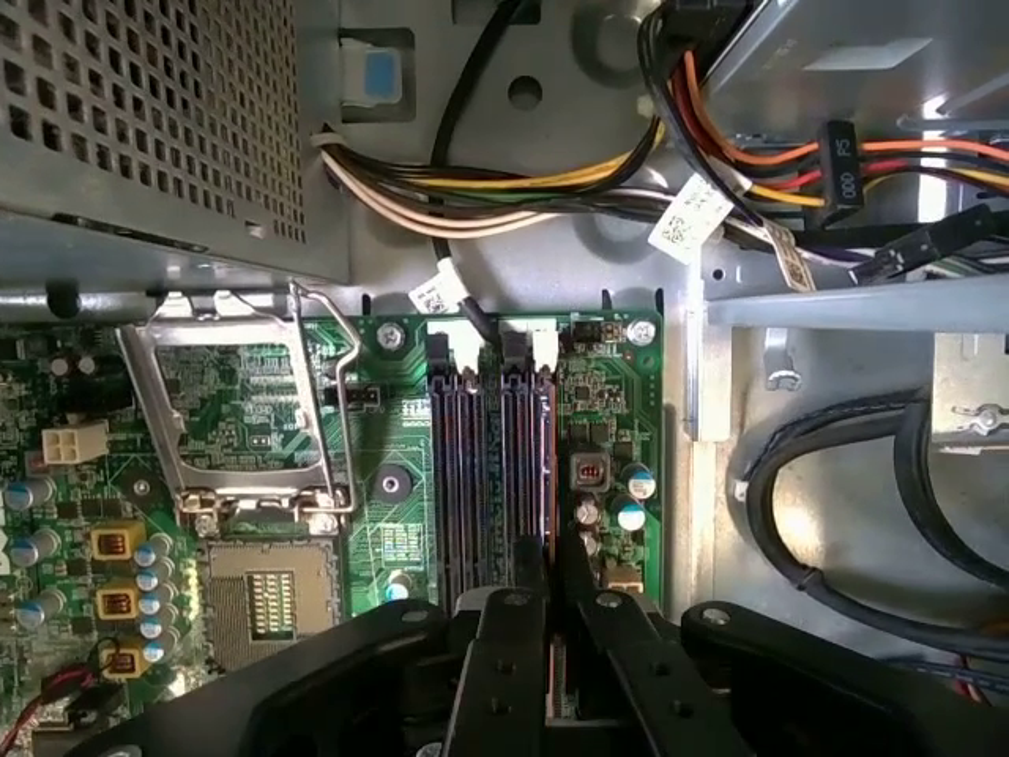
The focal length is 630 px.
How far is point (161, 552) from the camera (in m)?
0.18
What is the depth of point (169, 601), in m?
0.19
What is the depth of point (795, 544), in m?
0.20
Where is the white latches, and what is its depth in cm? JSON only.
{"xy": [453, 333], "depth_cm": 16.5}
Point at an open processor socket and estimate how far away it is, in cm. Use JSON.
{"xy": [270, 590], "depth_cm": 18.7}
